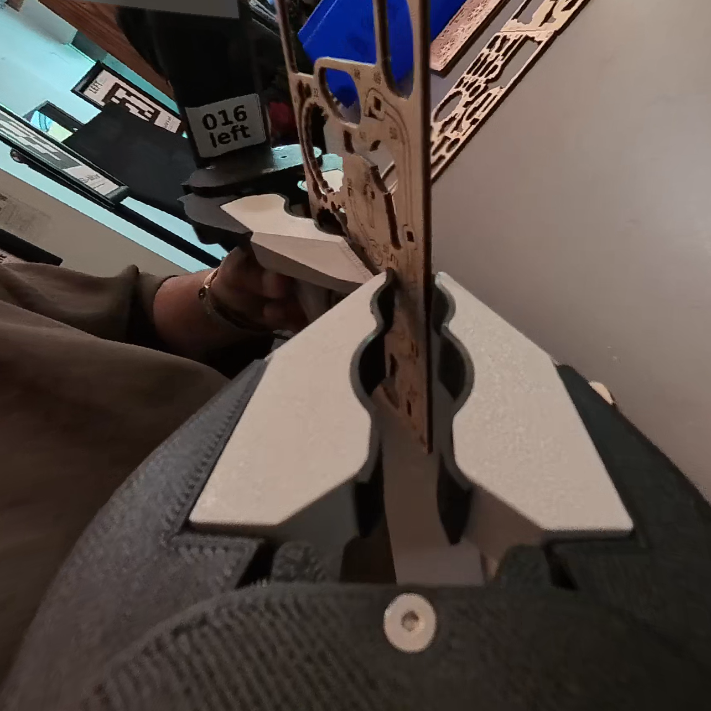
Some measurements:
Which sits closer to the camera, the point at (x=610, y=243) or the point at (x=418, y=275), in this frame?
Answer: The point at (x=418, y=275).
The point at (x=155, y=114) further away than the point at (x=267, y=710)? Answer yes or no.
Answer: Yes.
Less than 20 centimeters between the lens and the point at (x=138, y=311)? Answer yes or no.
Answer: No.
Which one is farther, camera-wise: the point at (x=709, y=645) or the point at (x=666, y=144)?
Answer: The point at (x=666, y=144).
Any idea how far the point at (x=155, y=114) is from the point at (x=138, y=311) (cm)? Round it.
Answer: Approximately 152 centimeters.
